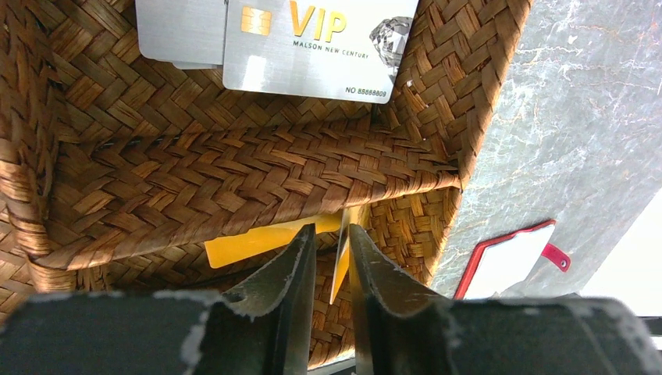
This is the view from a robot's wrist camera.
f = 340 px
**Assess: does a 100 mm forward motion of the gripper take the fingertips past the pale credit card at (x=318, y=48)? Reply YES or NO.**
YES

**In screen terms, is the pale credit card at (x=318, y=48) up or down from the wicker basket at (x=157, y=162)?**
up

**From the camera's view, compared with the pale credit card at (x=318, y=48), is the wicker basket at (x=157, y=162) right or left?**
left

